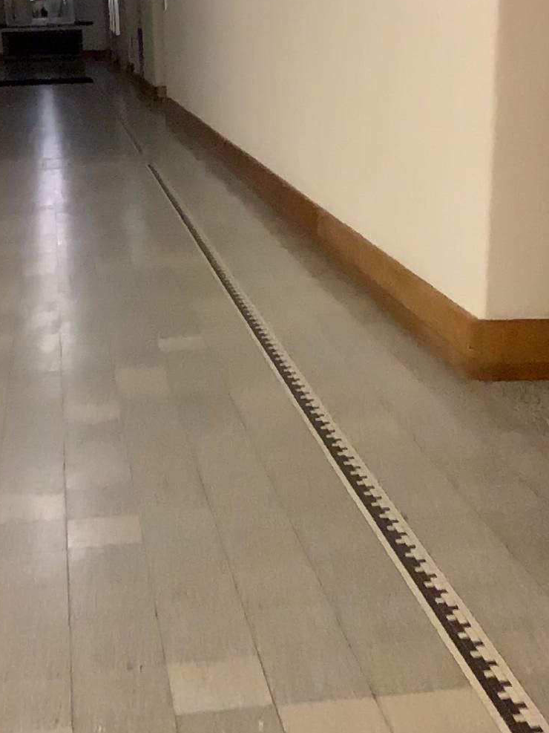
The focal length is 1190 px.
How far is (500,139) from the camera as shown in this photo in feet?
13.4

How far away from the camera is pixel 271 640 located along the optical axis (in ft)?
8.50

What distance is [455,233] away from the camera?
174 inches

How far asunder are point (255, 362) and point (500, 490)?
142 cm

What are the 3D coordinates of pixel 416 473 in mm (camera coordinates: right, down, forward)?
(413, 312, 3481)

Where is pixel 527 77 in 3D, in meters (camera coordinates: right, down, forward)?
(0.84, -0.96, 4.03)

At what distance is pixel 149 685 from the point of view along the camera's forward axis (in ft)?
7.92

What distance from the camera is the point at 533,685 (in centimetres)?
240

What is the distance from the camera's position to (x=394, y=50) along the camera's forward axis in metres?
5.02

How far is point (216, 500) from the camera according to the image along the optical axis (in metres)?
3.34

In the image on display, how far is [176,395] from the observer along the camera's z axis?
165 inches

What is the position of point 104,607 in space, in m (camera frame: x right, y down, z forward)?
(-0.40, 0.56, 2.74)

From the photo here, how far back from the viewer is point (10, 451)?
371 cm
